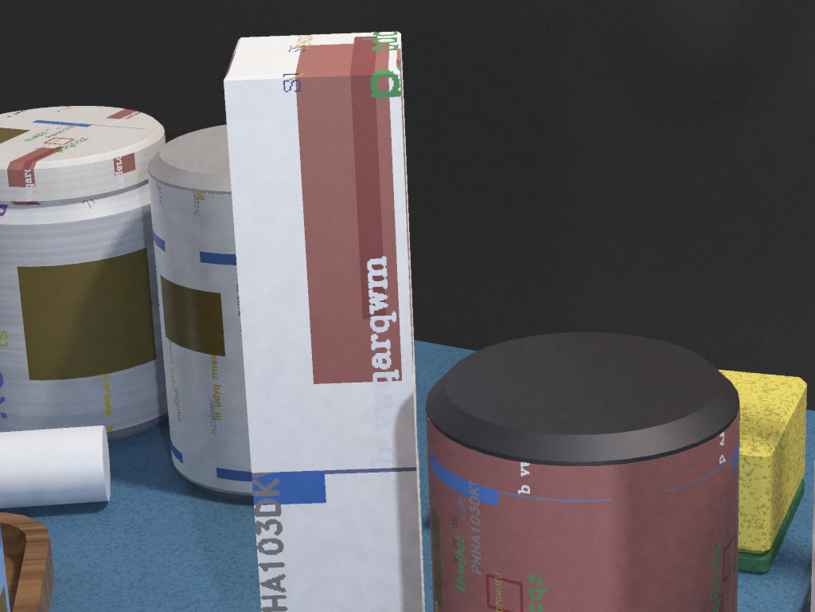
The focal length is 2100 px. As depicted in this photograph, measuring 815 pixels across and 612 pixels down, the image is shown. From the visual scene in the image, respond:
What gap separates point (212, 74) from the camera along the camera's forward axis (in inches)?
39.27

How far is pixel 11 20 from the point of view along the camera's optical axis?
1054 mm

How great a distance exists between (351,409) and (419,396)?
10.57 inches

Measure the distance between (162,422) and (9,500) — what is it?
0.088 metres

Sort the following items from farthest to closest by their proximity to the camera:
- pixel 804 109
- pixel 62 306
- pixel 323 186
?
pixel 804 109 → pixel 62 306 → pixel 323 186

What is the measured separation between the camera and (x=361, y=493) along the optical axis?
0.500 metres

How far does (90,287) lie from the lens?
2.321ft

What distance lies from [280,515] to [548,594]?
0.098m

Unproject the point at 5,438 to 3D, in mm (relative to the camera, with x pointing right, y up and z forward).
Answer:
(-129, -43, 674)

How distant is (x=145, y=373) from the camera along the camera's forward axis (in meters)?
0.728

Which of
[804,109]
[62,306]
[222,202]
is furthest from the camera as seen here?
[804,109]

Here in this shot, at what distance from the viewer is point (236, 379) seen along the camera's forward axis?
66.3cm

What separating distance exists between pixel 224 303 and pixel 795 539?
7.49 inches

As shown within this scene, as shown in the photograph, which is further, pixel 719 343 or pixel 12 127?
pixel 719 343

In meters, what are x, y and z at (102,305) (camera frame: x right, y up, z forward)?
(-0.103, 0.000, 0.711)

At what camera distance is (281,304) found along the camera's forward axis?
484 mm

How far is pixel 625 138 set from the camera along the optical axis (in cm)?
89.1

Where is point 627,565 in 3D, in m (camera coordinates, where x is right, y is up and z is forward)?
(0.044, -0.052, 0.421)

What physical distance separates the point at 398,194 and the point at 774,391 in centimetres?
21.3

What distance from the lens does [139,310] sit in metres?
0.720

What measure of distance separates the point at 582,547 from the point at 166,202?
0.274 m

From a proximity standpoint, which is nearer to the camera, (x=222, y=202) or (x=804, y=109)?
(x=222, y=202)
